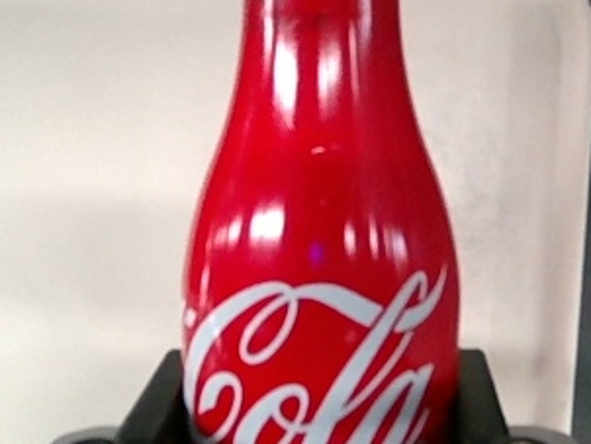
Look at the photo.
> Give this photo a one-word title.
Cola
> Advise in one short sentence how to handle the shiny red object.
Grip it firmly around its wide body and keep it upright, as its smooth surface may be slippery.
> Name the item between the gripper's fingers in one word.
Bottle
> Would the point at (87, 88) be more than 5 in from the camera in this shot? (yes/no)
Yes
